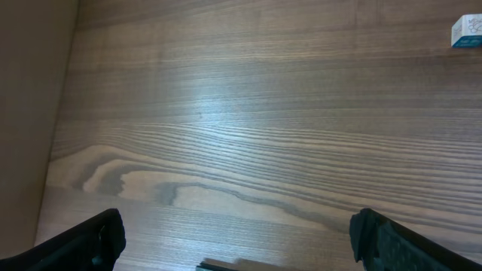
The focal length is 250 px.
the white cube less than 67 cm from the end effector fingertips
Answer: yes
